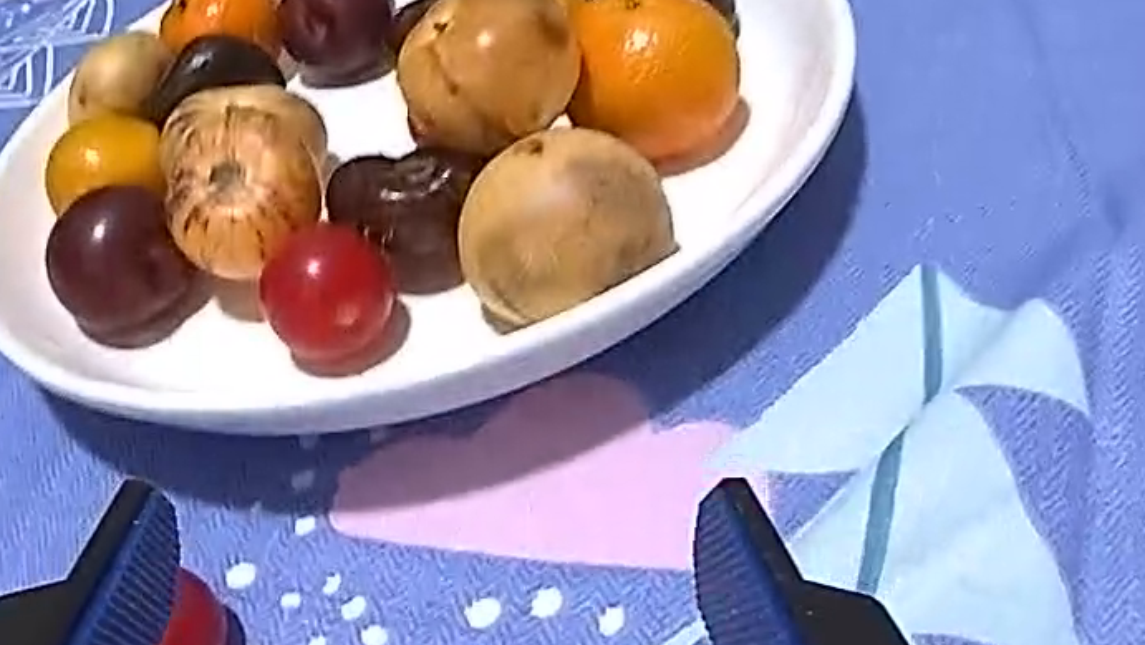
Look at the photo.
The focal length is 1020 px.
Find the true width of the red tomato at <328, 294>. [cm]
2.9 centimeters

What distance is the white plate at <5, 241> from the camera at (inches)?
11.0 inches

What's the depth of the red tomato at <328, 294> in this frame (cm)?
22.0 centimeters

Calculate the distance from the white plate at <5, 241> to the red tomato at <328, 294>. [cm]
11.9 centimeters

